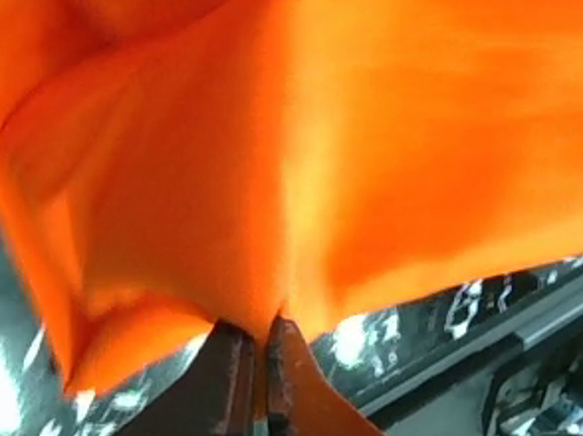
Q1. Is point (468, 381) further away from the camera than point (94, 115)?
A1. Yes.

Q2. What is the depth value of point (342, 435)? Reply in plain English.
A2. 0.086m.

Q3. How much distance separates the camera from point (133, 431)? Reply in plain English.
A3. 0.087m from the camera.

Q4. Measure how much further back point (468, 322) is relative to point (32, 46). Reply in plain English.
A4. Close to 0.249m.

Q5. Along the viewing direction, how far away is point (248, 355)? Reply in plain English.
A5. 0.116m or so.

